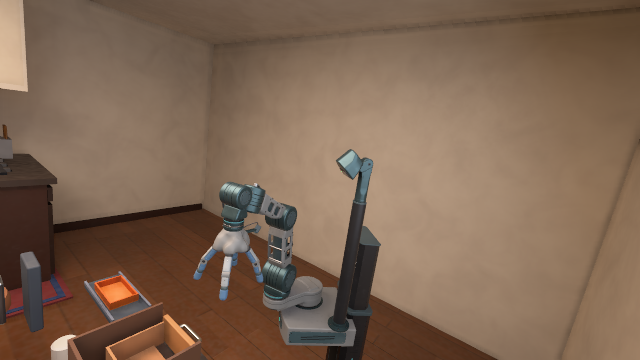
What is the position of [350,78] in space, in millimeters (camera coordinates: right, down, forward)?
(324, -1079, 2982)

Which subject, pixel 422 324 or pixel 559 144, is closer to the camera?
pixel 559 144

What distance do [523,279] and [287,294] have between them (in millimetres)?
2045

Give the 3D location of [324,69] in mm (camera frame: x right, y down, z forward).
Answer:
(51, -1249, 3171)

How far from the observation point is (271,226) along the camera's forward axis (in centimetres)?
108.0

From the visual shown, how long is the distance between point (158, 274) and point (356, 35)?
3.163m

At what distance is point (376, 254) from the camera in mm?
1179

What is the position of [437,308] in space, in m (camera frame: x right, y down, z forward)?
(1.091, 1.193, 2.604)

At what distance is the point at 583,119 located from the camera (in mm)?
1927

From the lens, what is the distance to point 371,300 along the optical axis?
2.904m

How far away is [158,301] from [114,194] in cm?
207.3

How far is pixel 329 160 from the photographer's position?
321.6 cm

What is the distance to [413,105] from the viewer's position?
2.607 meters

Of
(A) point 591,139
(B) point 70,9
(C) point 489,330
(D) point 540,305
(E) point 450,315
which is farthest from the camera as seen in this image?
(B) point 70,9

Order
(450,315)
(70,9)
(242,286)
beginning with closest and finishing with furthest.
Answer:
(450,315), (242,286), (70,9)

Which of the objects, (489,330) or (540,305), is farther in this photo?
(489,330)

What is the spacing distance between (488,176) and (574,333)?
1.216 m

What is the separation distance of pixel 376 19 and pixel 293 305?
245.3 centimetres

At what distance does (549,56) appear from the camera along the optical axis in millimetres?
2011

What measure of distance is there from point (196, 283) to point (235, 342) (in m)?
0.890

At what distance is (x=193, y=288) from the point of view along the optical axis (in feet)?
8.800

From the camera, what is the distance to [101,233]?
348.1 centimetres
